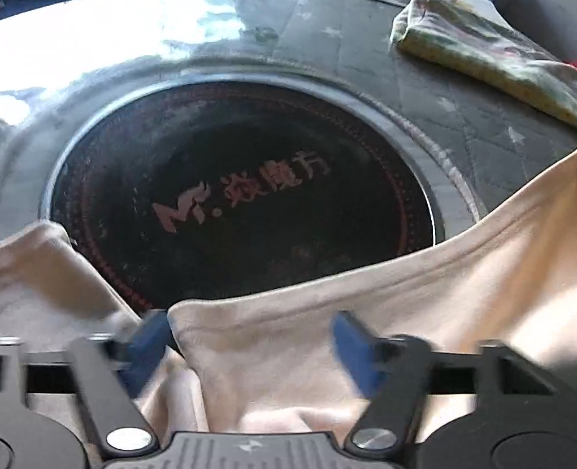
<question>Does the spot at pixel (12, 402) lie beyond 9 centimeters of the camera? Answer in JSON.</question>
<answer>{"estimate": false}</answer>
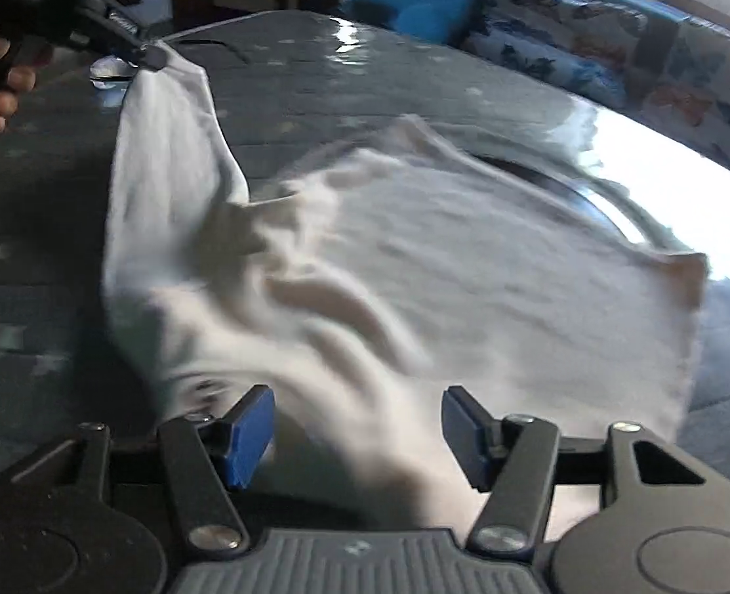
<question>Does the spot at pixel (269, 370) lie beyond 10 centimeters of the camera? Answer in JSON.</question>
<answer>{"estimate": true}</answer>
